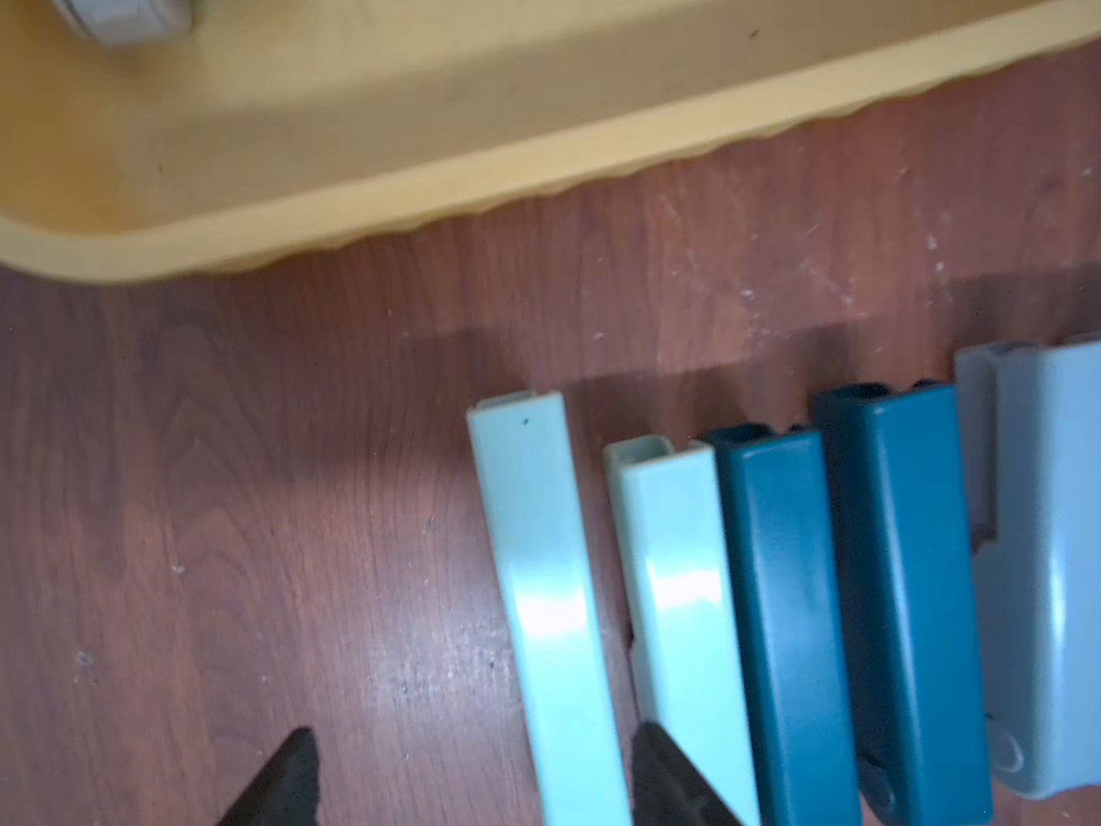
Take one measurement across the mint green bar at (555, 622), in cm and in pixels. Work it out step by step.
Real span ≈ 2.6 cm
Edges: (510, 630), (596, 615)
Span in the image = √((596 - 510)² + (630 - 615)²) = 87 px
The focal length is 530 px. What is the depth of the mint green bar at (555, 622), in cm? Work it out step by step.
Depth = focal length × real span / span in the image = 530 × 2.6 / 87 = 15.8 cm
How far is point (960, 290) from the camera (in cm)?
18.2
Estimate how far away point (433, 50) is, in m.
0.167
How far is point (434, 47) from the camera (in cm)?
16.7
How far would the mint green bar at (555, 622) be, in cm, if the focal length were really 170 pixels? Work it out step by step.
Depth = focal length × real span / span in the image = 170 × 2.6 / 87 = 5.1 cm
